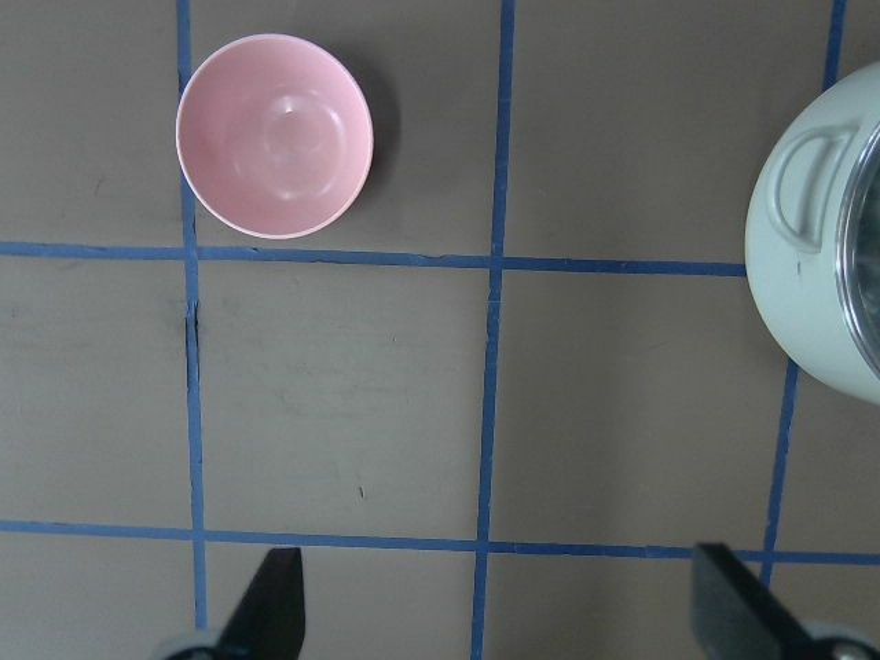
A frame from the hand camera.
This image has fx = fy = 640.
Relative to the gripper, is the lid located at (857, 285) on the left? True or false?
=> False
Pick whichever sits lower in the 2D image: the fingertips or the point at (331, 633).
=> The point at (331, 633)
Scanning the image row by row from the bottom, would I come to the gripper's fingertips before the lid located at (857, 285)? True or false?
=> True
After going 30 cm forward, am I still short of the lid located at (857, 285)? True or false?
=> False
